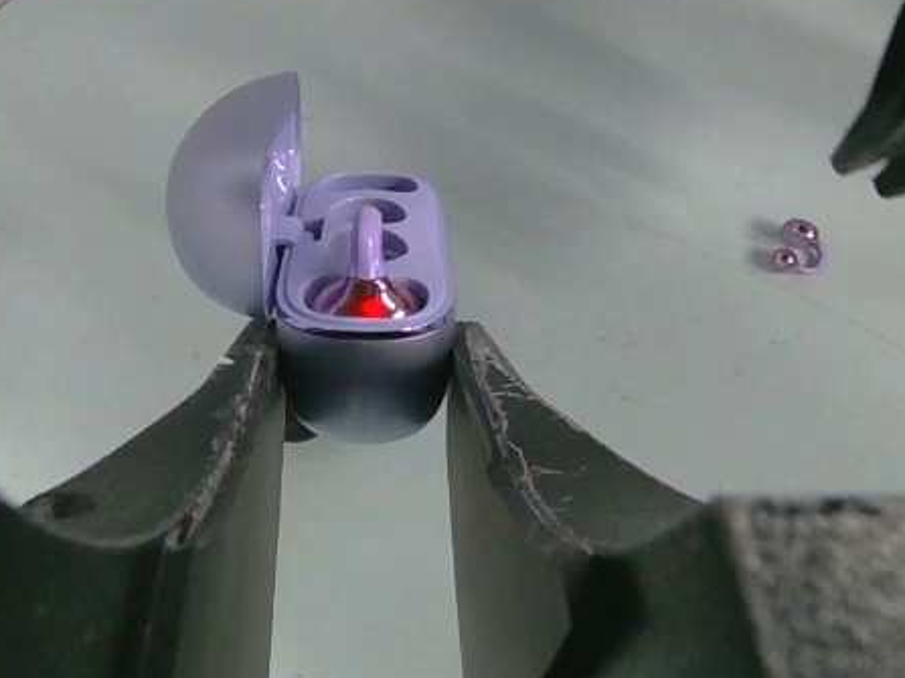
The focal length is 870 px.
Is the lid at (231, 185)'s width under 50 mm?

yep

Depth to the lavender charging case, please. Give it in millimeters.

126 mm

how far is it the lid at (231, 185) to the lavender charging case at (262, 229)
Give it in millimeters.

8 mm

